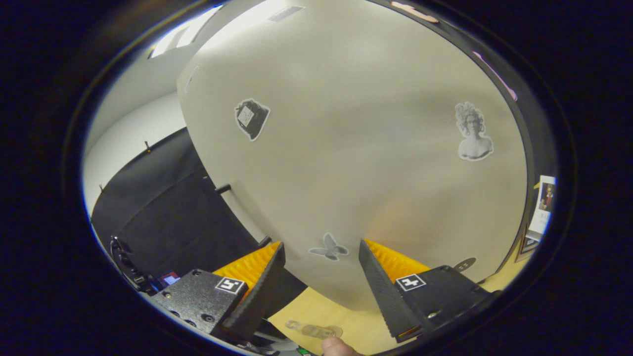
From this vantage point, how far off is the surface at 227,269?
Approx. 8.2 cm
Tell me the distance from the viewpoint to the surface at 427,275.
Approx. 6.3 cm
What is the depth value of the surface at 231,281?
Approx. 6.4 cm
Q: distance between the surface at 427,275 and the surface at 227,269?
Approx. 13.2 cm
